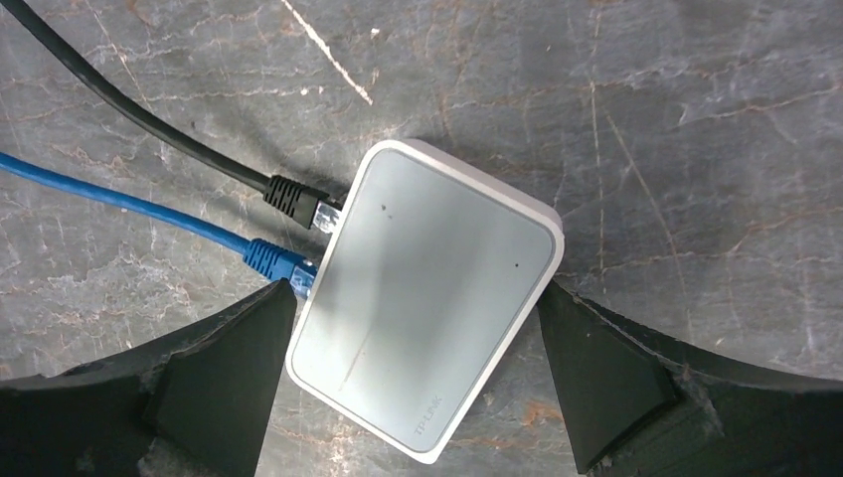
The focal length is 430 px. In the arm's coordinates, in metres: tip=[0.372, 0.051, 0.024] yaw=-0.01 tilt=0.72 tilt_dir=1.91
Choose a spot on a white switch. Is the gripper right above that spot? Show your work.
White switch: pixel (427, 298)
Spot straight below the gripper: (414, 288)
Error right in the picture ≈ 0.007 m
Error up in the picture ≈ 0.000 m
Picture right, in the arm's axes = (cos(yaw), sin(yaw)) = (cos(-0.01), sin(-0.01)) = (1.000, -0.010)
Picture up, in the arm's axes = (-sin(yaw), cos(yaw)) = (0.010, 1.000)
Move = error right × picture right + error up × picture up = 0.007 × (1.000, -0.010) + 0.000 × (0.010, 1.000) = (0.007, 0.000) m
Goal = tip + move = (0.372, 0.051) + (0.007, 0.000) = (0.379, 0.051) m
Length of the move = √(0.007² + 0.000²) = 0.007 m
Lined up (within 0.02 m)? 0.007 < 0.02, so yes
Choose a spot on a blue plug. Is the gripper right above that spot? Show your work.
Blue plug: pixel (273, 260)
Spot straight below the gripper: (414, 288)
Error right in the picture ≈ -0.056 m
Error up in the picture ≈ 0.005 m
Picture right, in the arm's axes = (cos(yaw), sin(yaw)) = (cos(-0.01), sin(-0.01)) = (1.000, -0.010)
Picture up, in the arm's axes = (-sin(yaw), cos(yaw)) = (0.010, 1.000)
Move = error right × picture right + error up × picture up = -0.056 × (1.000, -0.010) + 0.005 × (0.010, 1.000) = (-0.056, 0.006) m
Goal = tip + move = (0.372, 0.051) + (-0.056, 0.006) = (0.316, 0.057) m
Length of the move = √((-0.056)² + 0.006²) = 0.056 m
Lined up (within 0.02 m)? 0.056 ≥ 0.02, so no
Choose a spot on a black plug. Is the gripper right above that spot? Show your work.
Black plug: pixel (294, 199)
Spot straight below the gripper: (414, 288)
Error right in the picture ≈ -0.048 m
Error up in the picture ≈ 0.029 m
Picture right, in the arm's axes = (cos(yaw), sin(yaw)) = (cos(-0.01), sin(-0.01)) = (1.000, -0.010)
Picture up, in the arm's axes = (-sin(yaw), cos(yaw)) = (0.010, 1.000)
Move = error right × picture right + error up × picture up = -0.048 × (1.000, -0.010) + 0.029 × (0.010, 1.000) = (-0.048, 0.029) m
Goal = tip + move = (0.372, 0.051) + (-0.048, 0.029) = (0.324, 0.080) m
Length of the move = √((-0.048)² + 0.029²) = 0.056 m
Lined up (within 0.02 m)? 0.056 ≥ 0.02, so no
